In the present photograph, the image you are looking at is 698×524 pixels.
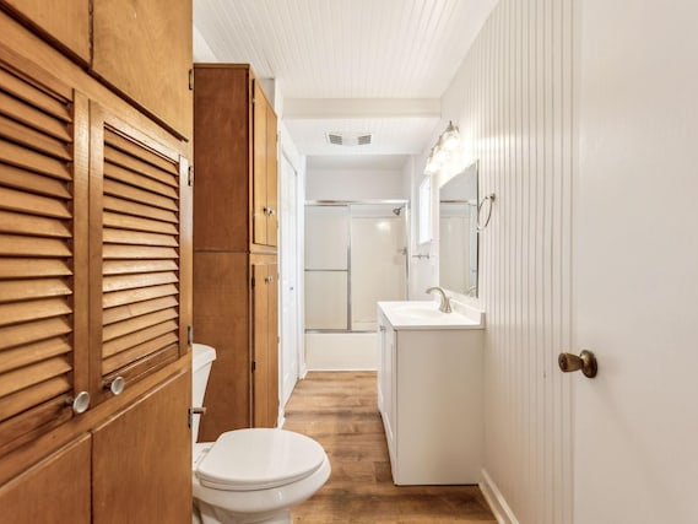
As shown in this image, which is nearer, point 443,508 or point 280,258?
point 443,508

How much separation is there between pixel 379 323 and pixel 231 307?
1.35 meters

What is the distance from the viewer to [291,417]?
2.90 metres

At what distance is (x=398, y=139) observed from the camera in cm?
351

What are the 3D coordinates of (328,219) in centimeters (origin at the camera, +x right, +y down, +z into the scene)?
(-24, -50, 459)

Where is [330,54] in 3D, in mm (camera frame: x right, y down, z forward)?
(-110, -1247, 2372)

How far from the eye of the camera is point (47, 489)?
562 millimetres

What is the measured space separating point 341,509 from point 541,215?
62.4 inches

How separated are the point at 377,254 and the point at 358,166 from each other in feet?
3.61

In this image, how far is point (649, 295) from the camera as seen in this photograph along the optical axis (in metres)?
0.74

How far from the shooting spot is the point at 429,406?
202 cm

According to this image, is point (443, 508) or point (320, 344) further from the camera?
point (320, 344)

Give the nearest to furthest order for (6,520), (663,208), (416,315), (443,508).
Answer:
(6,520), (663,208), (443,508), (416,315)

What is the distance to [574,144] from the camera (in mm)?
1172

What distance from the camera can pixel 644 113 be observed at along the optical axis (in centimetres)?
75

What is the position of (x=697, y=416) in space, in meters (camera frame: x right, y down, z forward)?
(0.57, 0.25, 0.64)

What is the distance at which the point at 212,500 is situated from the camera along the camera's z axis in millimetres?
1204

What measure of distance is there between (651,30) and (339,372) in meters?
3.74

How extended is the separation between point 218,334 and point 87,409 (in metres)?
1.28

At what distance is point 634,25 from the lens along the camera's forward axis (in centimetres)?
78

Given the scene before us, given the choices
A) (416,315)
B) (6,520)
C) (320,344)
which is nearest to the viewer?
(6,520)

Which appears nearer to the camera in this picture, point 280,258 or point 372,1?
point 372,1

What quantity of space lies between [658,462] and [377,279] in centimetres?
410
